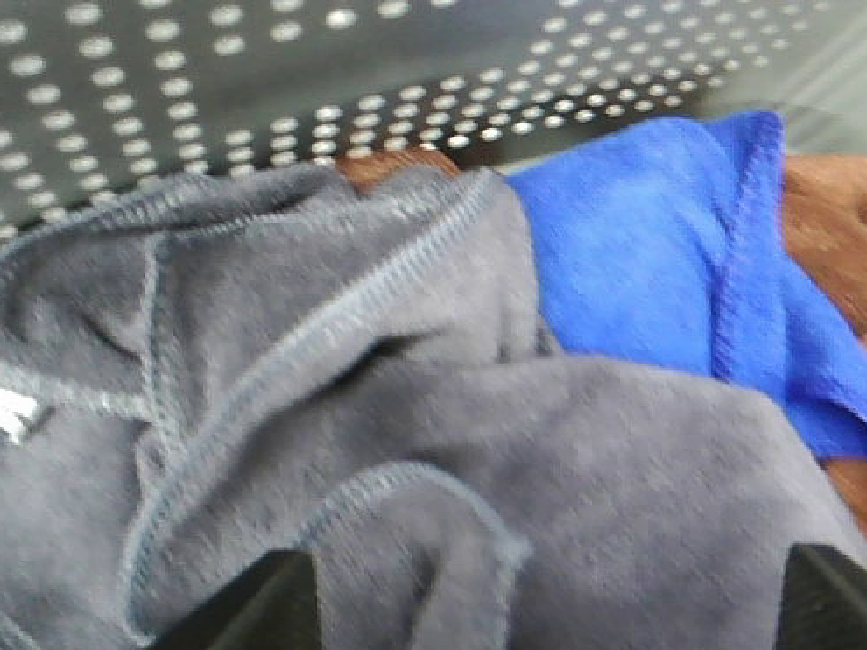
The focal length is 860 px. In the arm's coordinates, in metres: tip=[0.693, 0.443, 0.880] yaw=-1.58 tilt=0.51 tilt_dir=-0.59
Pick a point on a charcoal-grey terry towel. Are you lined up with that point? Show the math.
Charcoal-grey terry towel: at (279, 358)
Where the gripper would land: (514, 588)
Gap right in the image ≈ -0.035 m
Gap up in the image ≈ 0.038 m
Image right, in the arm's axes = (cos(yaw), sin(yaw)) = (cos(-1.58), sin(-1.58)) = (-0.009, -1.000)
Image up, in the arm's axes = (-sin(yaw), cos(yaw)) = (1.000, -0.009)
Move = gap right · image right + gap up · image up = -0.035 · (-0.009, -1.000) + 0.038 · (1.000, -0.009) = (0.038, 0.035) m
Goal = tip + move = (0.693, 0.443) + (0.038, 0.035) = (0.731, 0.478) m
Distance to move = √(0.038² + 0.035²) = 0.052 m
Lined up (within 0.02 m)? 0.052 ≥ 0.02, so no
